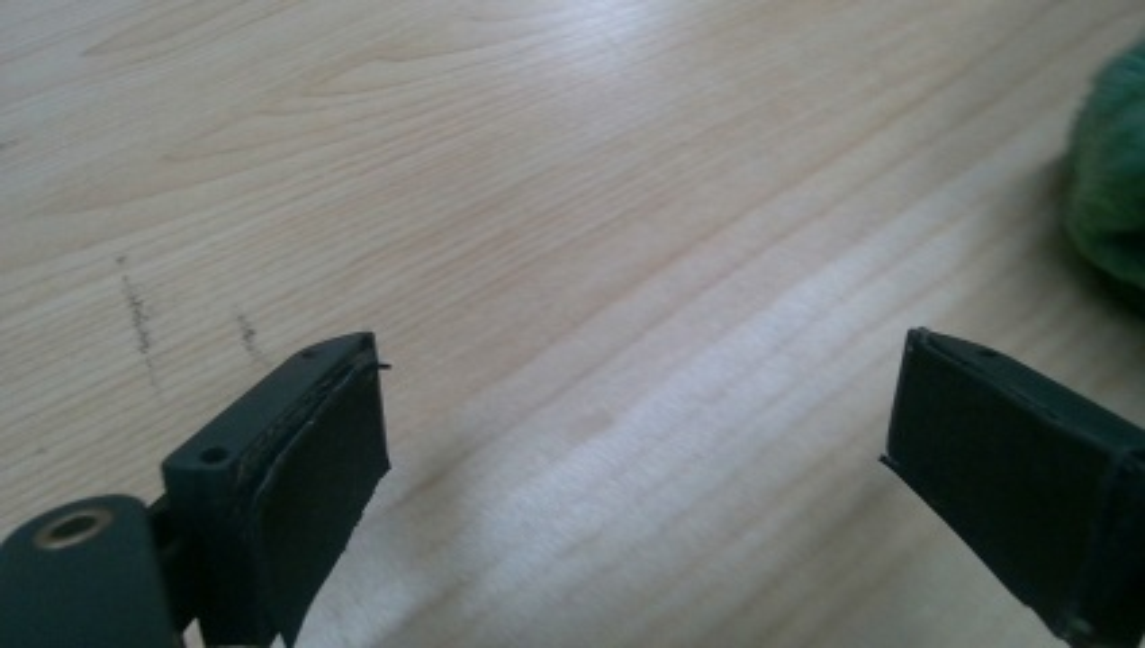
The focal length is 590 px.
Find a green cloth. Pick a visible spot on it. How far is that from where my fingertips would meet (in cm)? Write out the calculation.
Where the fingertips would meet: pixel (622, 363), depth: about 11.4 cm
Green cloth: pixel (1108, 147), depth: about 11.7 cm
Ahead = object depth - fingertip depth = 11.7 - 11.4 = 0.3 cm
Right of the fingertips: about 9.8 cm
Down from the fingertips: about -4.3 cm
Total distance = sqrt(ahead^2 + right^2 + down^2) = sqrt(0.3^2 + 9.8^2 + (-4.3)^2) = 10.7 cm
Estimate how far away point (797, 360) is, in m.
0.12
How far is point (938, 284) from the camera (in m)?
0.13
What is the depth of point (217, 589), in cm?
6.1
